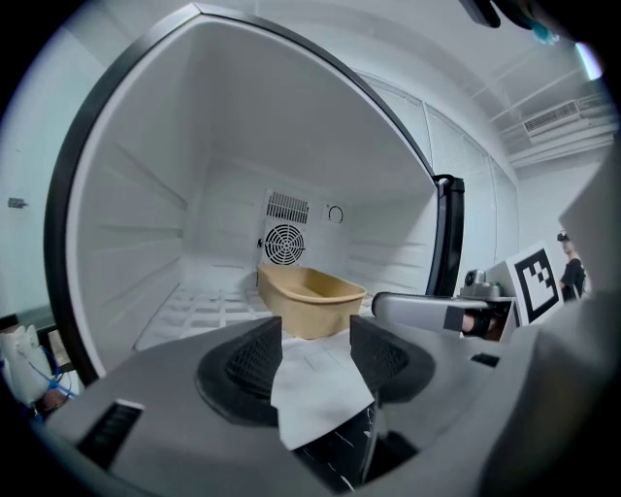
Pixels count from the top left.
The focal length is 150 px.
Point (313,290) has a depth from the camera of 26.2 centimetres.
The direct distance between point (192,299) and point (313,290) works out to 19.4 centimetres.
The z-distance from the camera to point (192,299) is 15.3 centimetres.
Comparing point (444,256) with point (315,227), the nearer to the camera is point (444,256).
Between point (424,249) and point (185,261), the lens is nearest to point (185,261).
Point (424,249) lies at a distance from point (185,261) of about 40.3 centimetres.
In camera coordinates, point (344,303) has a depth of 14.5 centimetres.
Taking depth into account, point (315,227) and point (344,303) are 21.1 centimetres apart.
